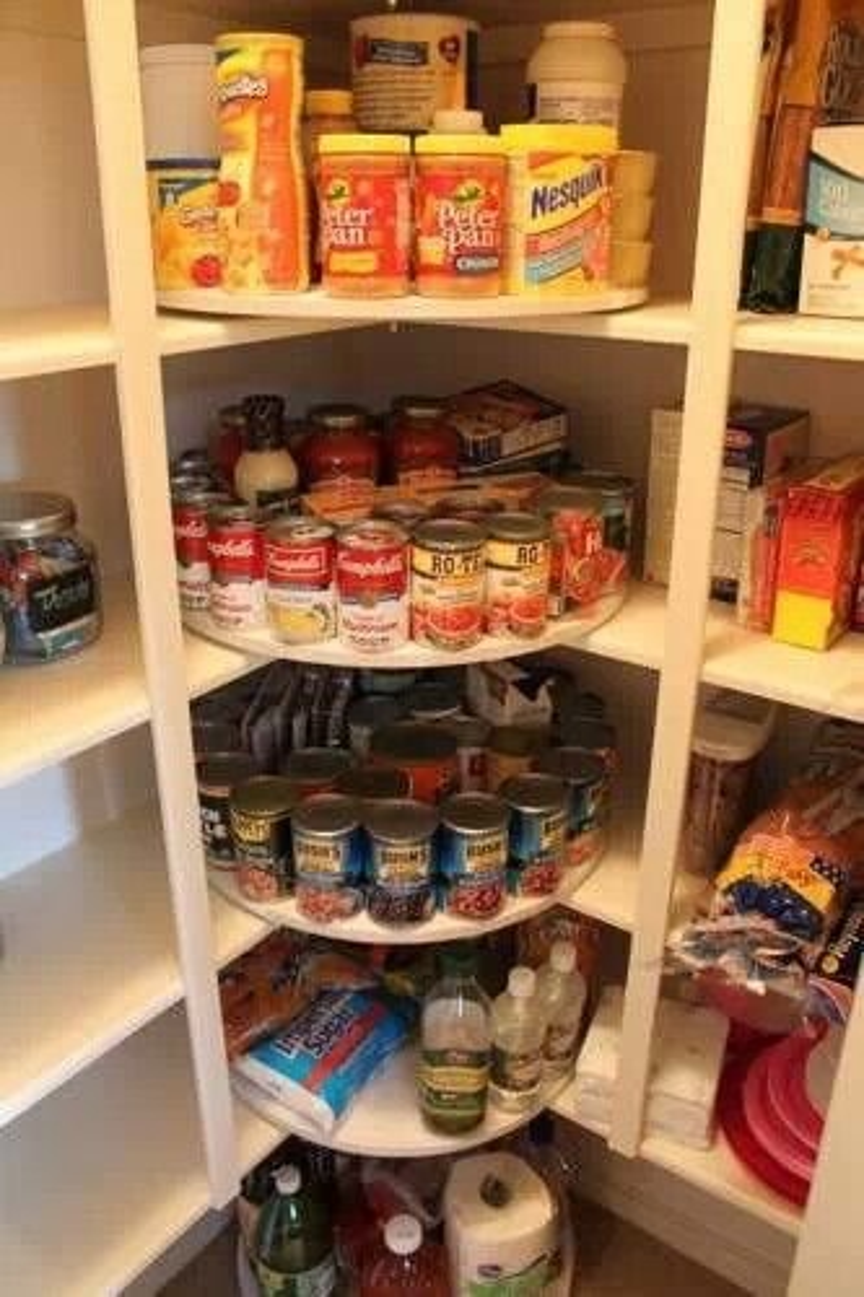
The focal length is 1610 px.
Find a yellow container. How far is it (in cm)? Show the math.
Location: (559, 208)
Edges: (559, 125), (559, 294)
Apparent span = 294 − 125 = 169 px
Physical span ≈ 15.0 cm
Depth = focal length × physical span / apparent span = 1610 × 15.0 / 169 = 142.9 cm
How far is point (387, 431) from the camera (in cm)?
178.9
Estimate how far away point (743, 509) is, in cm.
159.5
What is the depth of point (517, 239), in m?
1.443
